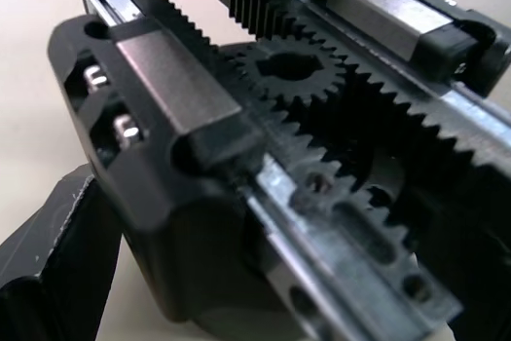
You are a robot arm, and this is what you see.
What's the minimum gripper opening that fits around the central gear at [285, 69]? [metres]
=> 0.018 m, roughly.
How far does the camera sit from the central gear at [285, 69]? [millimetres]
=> Maybe 68 mm.
